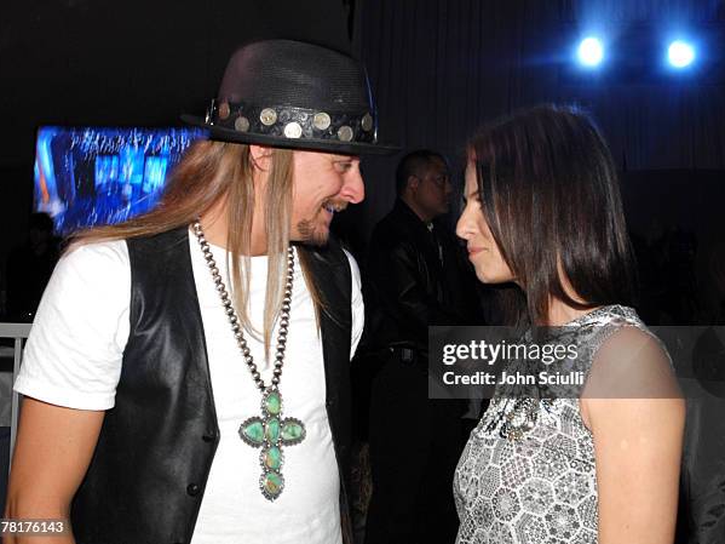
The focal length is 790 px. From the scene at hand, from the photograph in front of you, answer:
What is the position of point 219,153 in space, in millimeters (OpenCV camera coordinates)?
(-305, -253, 1679)

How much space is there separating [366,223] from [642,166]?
127 inches

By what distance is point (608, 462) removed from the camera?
4.38ft

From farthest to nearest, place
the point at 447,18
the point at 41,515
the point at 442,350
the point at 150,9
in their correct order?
the point at 447,18 → the point at 150,9 → the point at 442,350 → the point at 41,515

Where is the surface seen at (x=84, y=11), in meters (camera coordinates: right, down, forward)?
(-2.51, -2.35, 7.09)

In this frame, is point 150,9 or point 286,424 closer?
point 286,424

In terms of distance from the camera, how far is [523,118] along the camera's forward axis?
1621mm

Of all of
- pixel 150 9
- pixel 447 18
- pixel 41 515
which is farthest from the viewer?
pixel 447 18

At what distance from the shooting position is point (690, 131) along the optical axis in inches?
338

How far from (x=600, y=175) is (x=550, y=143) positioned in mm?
115

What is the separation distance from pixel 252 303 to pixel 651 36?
7.87 m

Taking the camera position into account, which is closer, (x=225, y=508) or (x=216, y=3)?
(x=225, y=508)

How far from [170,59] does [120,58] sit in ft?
1.50

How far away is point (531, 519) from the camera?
1.48 metres

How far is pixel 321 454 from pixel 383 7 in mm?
7478

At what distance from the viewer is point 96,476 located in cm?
149

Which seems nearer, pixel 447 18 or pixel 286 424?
pixel 286 424

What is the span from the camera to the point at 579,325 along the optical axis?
5.08 ft

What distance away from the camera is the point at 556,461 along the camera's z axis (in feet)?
4.79

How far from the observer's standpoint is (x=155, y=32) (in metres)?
7.26

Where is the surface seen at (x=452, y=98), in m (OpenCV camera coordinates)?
(0.95, -1.84, 8.38)

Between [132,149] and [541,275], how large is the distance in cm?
694

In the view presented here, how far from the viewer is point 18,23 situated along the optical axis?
7087 millimetres
